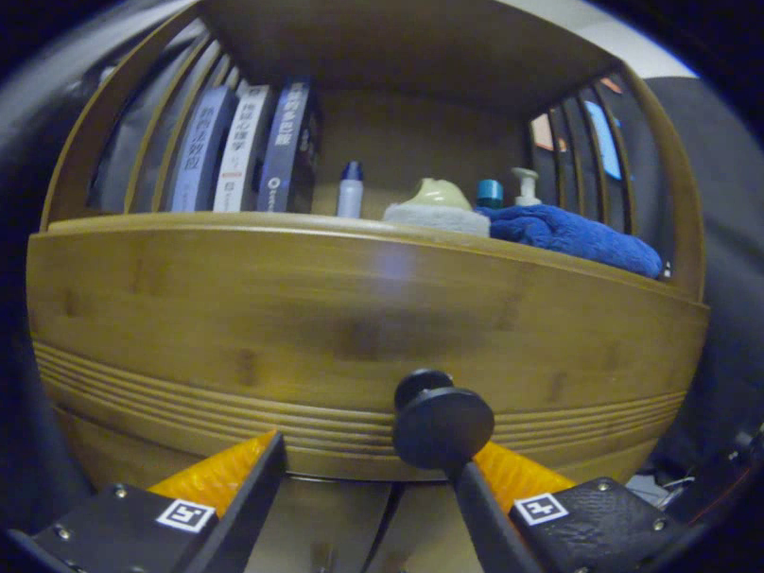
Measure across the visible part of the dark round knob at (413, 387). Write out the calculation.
Actual size ≈ 2.5 cm
Endpoints: (394, 397), (445, 372)
Size in the image = √((445 − 394)² + (397 − 372)²) = 57 px
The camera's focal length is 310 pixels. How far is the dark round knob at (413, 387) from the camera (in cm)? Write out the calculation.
Depth = focal length × actual size / size in the image = 310 × 2.5 / 57 = 13.6 cm
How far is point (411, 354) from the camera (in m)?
0.138
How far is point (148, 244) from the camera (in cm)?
12.3
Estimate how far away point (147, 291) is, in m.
0.128
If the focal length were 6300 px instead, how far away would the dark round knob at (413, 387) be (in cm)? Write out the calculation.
Depth = focal length × actual size / size in the image = 6300 × 2.5 / 57 = 276.3 cm
